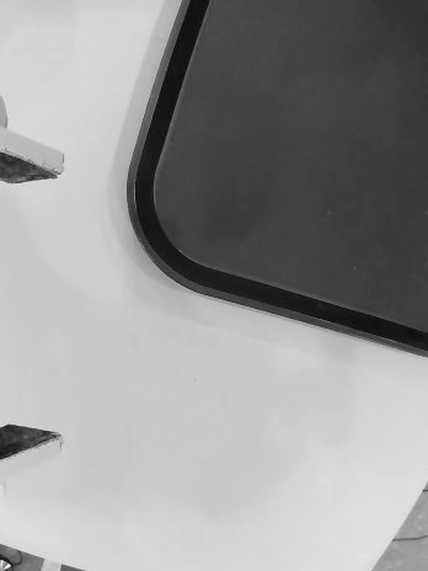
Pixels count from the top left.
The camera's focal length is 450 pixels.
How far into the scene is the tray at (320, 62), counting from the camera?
0.245 metres
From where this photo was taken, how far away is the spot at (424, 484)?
0.311 metres
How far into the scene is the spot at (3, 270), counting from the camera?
0.256 metres
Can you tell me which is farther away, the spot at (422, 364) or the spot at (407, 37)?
the spot at (422, 364)
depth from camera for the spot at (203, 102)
0.245 metres
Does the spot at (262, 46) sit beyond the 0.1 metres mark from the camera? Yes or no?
yes
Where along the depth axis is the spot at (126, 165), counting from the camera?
0.251 metres
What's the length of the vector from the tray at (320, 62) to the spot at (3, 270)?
0.236 metres
